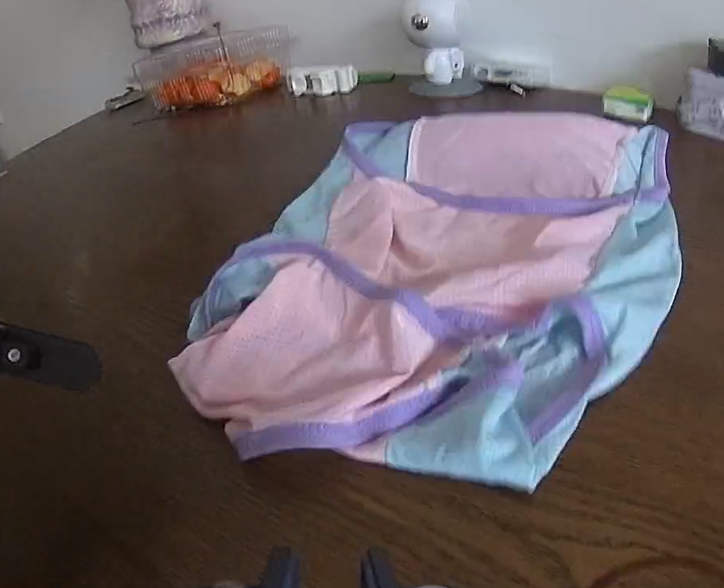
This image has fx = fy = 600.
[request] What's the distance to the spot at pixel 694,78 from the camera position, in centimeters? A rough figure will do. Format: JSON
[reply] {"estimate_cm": 50}
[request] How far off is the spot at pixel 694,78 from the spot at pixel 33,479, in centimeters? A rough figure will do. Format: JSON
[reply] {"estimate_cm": 63}
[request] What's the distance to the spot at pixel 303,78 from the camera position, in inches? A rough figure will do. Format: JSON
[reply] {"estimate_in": 30}
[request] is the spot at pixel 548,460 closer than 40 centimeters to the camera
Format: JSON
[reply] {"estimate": true}
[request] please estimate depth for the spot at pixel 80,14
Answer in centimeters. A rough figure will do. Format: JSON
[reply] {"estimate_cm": 120}
